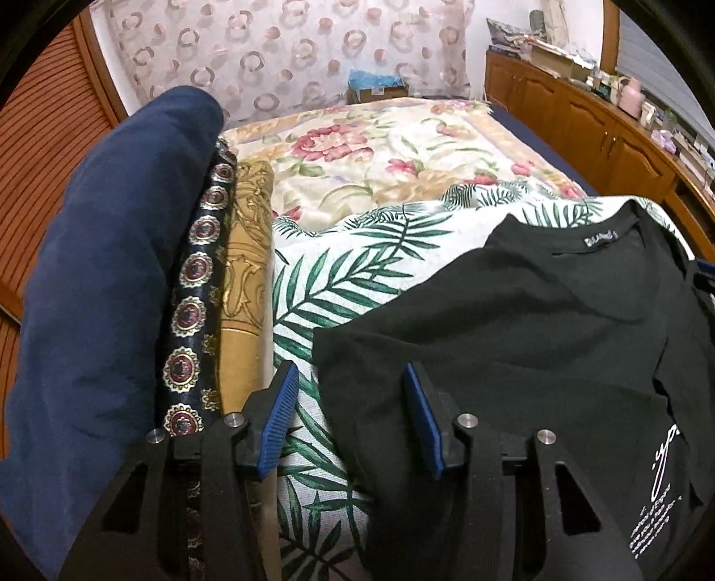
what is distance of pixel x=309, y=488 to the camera 107 mm
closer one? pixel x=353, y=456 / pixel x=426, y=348 pixel x=353, y=456
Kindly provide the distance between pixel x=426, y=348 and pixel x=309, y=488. 86 mm
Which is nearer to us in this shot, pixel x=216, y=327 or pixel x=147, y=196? pixel x=147, y=196
